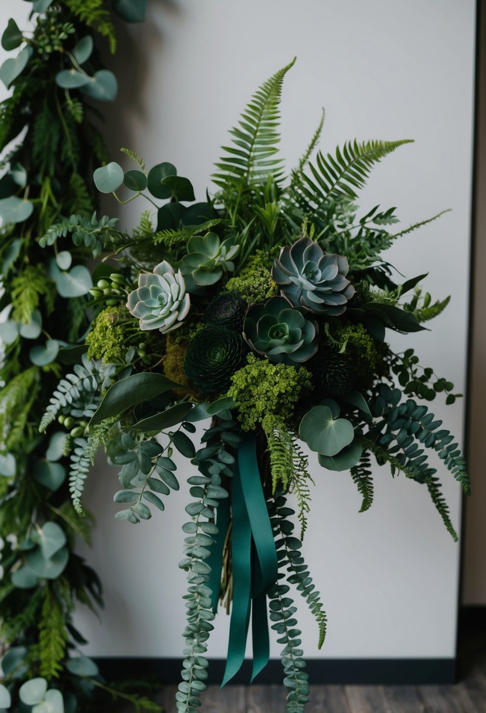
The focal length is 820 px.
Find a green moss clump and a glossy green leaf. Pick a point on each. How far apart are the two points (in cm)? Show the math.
Green moss clump: at (267, 390), depth: about 104.3 cm
Glossy green leaf: at (131, 393), depth: about 106.6 cm
Difference across the image: about 17.7 cm
Depth difference = 106.6 - 104.3 = 2.3 cm
Straight-line distance = sqrt(difference across the image^2 + depth difference^2) = sqrt(17.7^2 + 2.3^2) = 17.8 cm
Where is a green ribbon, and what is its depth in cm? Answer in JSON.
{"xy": [251, 564], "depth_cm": 115.2}
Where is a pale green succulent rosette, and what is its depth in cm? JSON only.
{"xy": [313, 277], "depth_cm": 107.5}
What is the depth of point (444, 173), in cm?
163.4
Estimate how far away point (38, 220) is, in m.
1.516
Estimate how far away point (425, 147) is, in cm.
162.6
